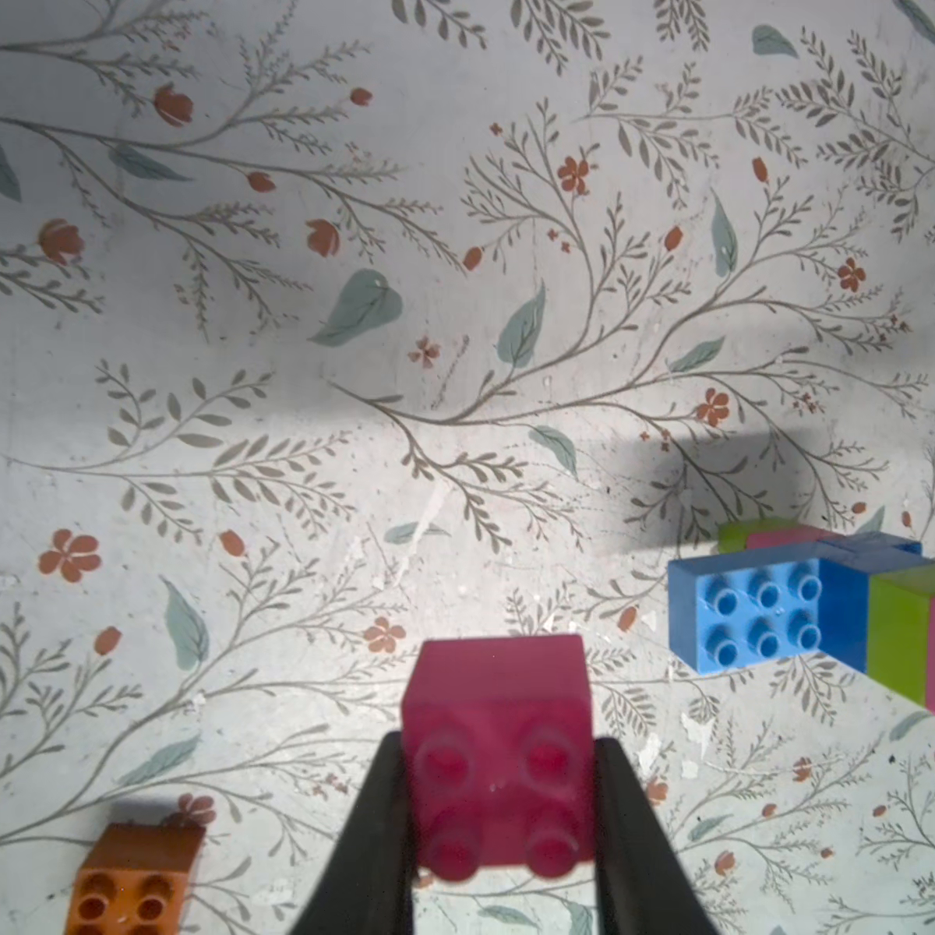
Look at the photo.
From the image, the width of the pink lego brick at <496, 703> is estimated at 1.2 inches.
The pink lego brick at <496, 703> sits 3.3 inches from the camera.
